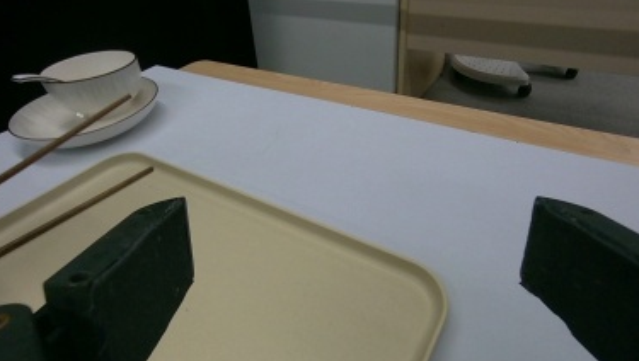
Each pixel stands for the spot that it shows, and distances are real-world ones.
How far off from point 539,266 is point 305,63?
167.0 cm

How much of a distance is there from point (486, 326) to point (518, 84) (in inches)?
68.19

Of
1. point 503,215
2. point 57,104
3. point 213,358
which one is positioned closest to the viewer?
point 213,358

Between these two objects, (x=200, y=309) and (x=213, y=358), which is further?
(x=200, y=309)

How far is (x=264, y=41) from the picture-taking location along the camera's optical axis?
5.560 ft

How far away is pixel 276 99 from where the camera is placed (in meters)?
0.513

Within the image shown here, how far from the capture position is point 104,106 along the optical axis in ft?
1.519

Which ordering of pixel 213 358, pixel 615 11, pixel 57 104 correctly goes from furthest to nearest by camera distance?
pixel 615 11 > pixel 57 104 > pixel 213 358

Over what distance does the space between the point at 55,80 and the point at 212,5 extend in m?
1.103

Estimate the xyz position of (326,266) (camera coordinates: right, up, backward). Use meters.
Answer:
(0.005, -0.064, -0.272)

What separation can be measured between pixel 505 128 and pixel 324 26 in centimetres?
124.5

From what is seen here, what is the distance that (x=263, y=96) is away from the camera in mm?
527

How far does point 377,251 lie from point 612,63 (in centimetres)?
127.1

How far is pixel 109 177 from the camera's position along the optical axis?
1.281 ft

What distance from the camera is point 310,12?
4.950ft

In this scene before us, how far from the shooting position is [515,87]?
176.4cm

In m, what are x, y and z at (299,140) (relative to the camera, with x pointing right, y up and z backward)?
(-0.023, 0.045, -0.423)

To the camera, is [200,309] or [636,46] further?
[636,46]

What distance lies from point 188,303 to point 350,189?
168 millimetres

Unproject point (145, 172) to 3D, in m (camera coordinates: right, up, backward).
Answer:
(-0.181, 0.008, -0.387)

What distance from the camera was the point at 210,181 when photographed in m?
0.351

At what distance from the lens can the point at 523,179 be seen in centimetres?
33.5
